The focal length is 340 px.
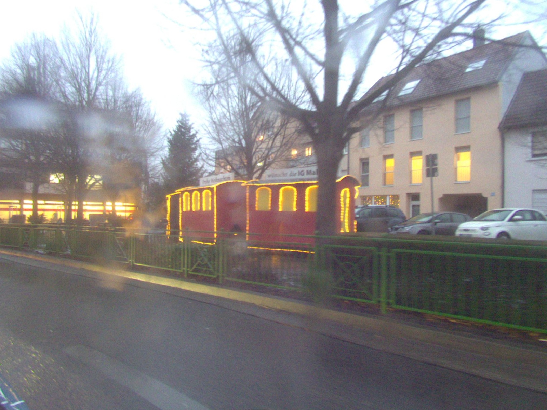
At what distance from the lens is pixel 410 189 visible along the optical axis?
77.9ft

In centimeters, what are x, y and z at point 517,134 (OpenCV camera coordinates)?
(1370, -385, 1972)

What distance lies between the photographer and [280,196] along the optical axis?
9.79 m

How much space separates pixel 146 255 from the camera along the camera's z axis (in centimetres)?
790

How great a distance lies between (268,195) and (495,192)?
16399 millimetres

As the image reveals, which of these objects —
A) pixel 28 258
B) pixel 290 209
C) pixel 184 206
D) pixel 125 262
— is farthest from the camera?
pixel 184 206

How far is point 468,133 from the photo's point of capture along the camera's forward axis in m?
21.2

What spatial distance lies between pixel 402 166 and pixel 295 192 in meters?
17.0

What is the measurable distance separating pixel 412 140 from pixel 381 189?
12.7 feet

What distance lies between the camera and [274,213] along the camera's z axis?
32.4 feet

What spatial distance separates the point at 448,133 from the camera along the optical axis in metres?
22.1

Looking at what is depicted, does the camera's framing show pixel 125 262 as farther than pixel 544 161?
No

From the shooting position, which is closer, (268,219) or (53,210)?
(268,219)

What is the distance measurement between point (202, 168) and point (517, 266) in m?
19.5

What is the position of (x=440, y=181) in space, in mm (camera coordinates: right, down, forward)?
(10683, -1447, 22296)

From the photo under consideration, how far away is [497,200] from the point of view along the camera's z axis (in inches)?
790

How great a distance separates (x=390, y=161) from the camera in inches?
999

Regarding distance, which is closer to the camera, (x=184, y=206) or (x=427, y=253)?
(x=427, y=253)

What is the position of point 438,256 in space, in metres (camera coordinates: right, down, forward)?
(1.98, 0.60, 4.17)

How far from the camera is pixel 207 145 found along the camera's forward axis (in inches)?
727

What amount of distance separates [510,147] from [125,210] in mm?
37447

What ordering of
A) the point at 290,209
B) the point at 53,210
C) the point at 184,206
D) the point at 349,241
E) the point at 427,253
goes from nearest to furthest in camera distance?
the point at 427,253, the point at 349,241, the point at 290,209, the point at 184,206, the point at 53,210

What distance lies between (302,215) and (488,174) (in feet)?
53.2
